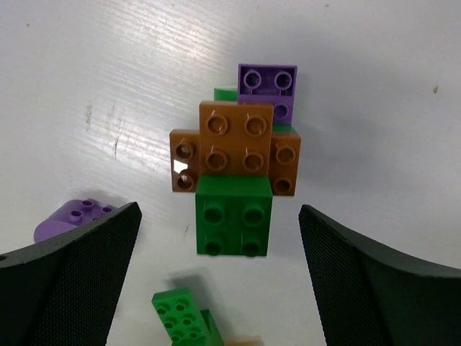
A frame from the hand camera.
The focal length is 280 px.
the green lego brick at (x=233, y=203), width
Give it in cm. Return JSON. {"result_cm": 3.1}
